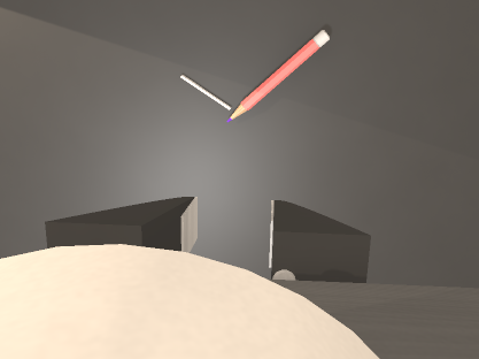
* **remaining gripper advance to the driver bit:** 19.5 cm
* **left or right from the gripper to the driver bit:** left
* **the pencil along-axis offset from fingertips:** 18.5 cm
* **the pencil sideways distance from gripper:** 2.0 cm to the right
* **remaining stroke from fingertips to the spot at 233,205:** 22.2 cm
* **left or right from the gripper to the spot at 233,205:** left
* **sideways offset of the spot at 85,172 from fingertips:** 17.3 cm to the left
